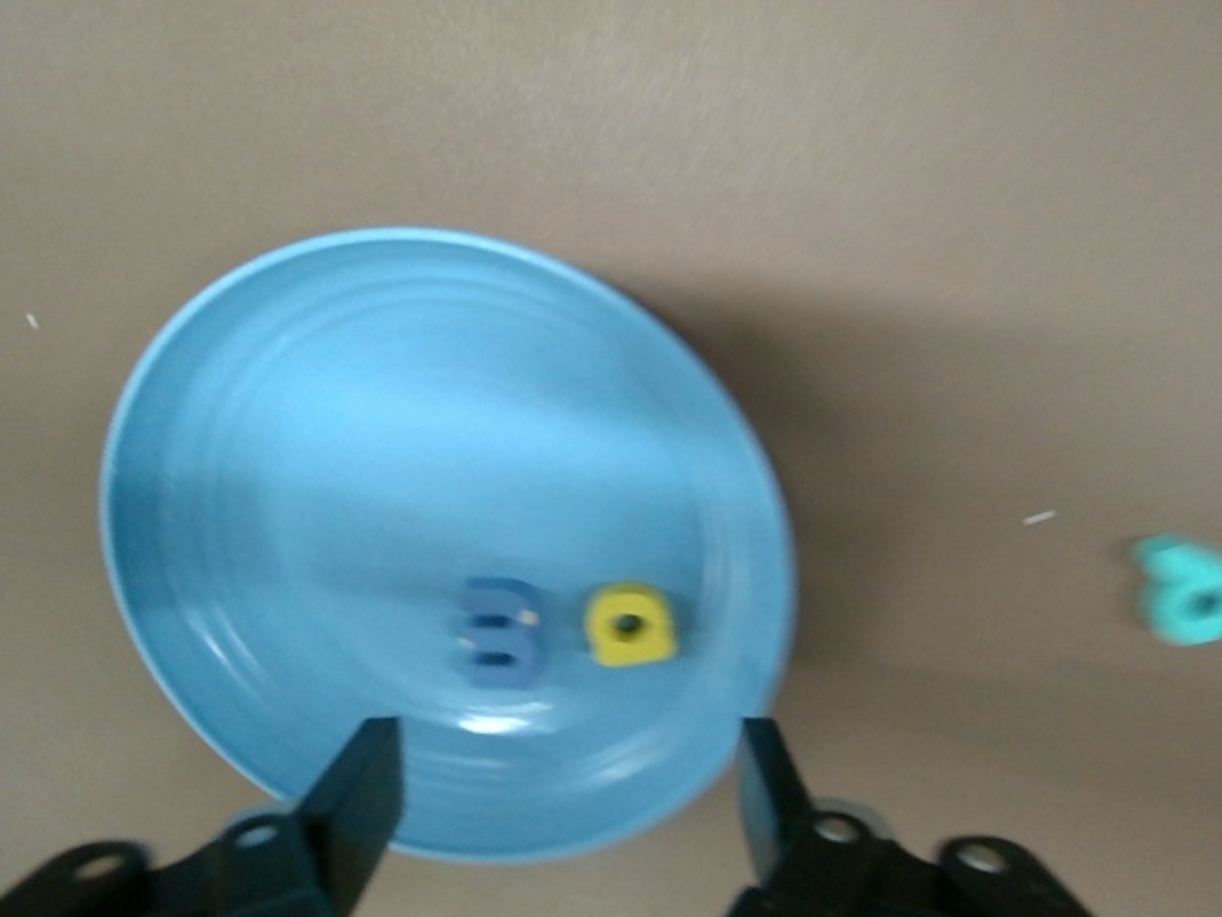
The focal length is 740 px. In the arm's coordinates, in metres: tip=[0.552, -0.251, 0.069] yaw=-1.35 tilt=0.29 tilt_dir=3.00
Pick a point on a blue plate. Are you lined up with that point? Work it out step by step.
Blue plate: pixel (392, 425)
Going straight down, the gripper lands at: (603, 603)
Offset right in the picture ≈ -0.062 m
Offset up in the picture ≈ 0.053 m
Picture right, in the arm's axes = (cos(yaw), sin(yaw)) = (cos(-1.35), sin(-1.35)) = (0.219, -0.976)
Picture up, in the arm's axes = (-sin(yaw), cos(yaw)) = (0.976, 0.219)
Move = offset right × picture right + offset up × picture up = -0.062 × (0.219, -0.976) + 0.053 × (0.976, 0.219) = (0.038, 0.072) m
Target = tip + move = (0.552, -0.251) + (0.038, 0.072) = (0.590, -0.179) m
Distance to move = √(0.038² + 0.072²) = 0.081 m
Lined up (within 0.02 m)? 0.081 ≥ 0.02, so no
